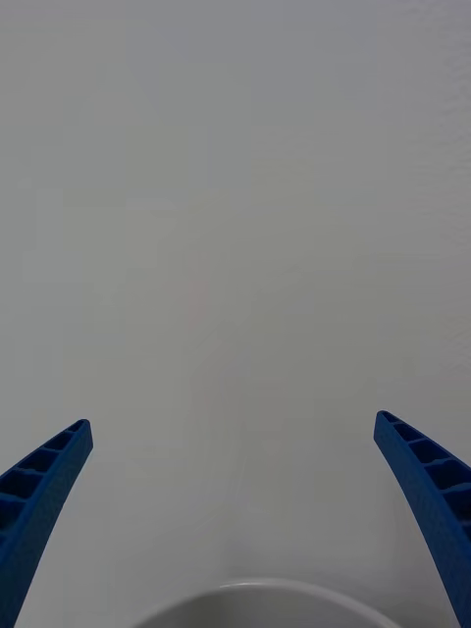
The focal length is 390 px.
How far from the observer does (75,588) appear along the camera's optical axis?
340 millimetres

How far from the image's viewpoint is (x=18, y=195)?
0.330 m

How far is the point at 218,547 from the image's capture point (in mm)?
271

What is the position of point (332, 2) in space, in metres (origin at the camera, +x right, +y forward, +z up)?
(0.056, 0.219, 0.179)

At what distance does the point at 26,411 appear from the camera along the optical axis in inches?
13.61

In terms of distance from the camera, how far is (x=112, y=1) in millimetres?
278

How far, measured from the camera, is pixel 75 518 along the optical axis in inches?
12.80

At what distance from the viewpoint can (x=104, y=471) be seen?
0.310 meters

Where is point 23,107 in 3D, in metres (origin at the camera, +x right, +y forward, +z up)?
(-0.177, 0.319, 0.174)

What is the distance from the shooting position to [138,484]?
29.7 cm

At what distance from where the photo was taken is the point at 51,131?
1.016 ft
